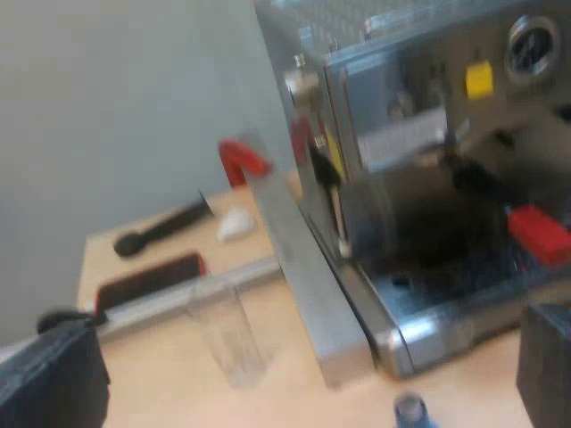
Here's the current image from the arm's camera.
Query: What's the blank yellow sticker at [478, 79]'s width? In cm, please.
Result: 2.2 centimetres
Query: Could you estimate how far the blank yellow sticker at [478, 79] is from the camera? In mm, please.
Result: 391 millimetres
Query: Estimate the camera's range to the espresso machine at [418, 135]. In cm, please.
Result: 40.6 centimetres
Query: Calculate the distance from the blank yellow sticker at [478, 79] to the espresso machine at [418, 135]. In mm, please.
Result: 56 millimetres
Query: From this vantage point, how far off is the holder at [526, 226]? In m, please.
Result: 0.375 metres
